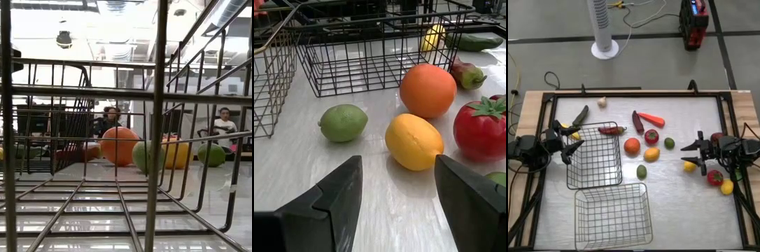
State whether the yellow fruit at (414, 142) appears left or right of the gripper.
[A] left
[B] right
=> [B]
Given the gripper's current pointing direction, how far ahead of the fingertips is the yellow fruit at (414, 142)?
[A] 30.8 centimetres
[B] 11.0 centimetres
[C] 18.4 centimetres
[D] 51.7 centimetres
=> [B]
